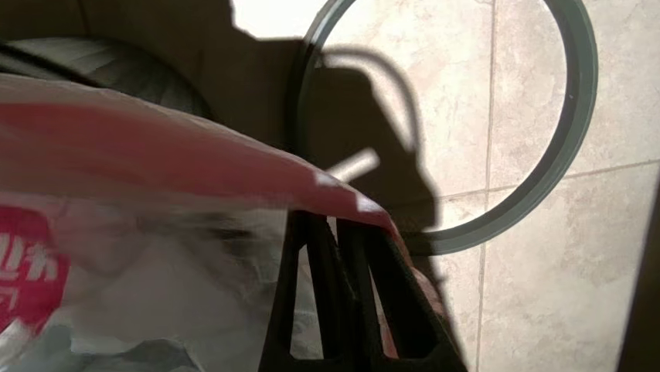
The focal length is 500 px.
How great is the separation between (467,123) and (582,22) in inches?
4.49

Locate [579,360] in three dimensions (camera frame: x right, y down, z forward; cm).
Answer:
(27.7, 19.4, 56.1)

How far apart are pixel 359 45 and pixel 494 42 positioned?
0.11 metres

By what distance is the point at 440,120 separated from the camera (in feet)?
1.38

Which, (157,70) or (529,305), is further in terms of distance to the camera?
(529,305)

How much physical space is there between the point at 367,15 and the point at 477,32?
9.0 centimetres

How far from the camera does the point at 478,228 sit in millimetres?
470

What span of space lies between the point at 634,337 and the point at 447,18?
1.387 feet

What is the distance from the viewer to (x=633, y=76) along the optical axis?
1.458ft

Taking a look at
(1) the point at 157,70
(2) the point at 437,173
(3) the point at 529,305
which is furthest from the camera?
(3) the point at 529,305

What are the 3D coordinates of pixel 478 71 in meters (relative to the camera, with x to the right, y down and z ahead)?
(0.117, -0.090, 0.412)

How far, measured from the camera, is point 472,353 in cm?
53.0

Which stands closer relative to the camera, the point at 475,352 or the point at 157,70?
the point at 157,70

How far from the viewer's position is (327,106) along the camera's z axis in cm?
39.6

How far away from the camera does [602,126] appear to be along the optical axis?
0.46 meters

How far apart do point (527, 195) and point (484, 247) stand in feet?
0.20

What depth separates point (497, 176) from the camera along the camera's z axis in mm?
453

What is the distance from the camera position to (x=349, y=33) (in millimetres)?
378

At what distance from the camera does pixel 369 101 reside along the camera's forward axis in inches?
15.82

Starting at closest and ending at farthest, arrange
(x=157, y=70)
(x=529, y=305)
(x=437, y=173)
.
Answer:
(x=157, y=70) < (x=437, y=173) < (x=529, y=305)

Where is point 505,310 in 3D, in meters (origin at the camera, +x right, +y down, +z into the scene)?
(0.178, 0.127, 0.514)

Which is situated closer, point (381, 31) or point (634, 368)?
point (381, 31)
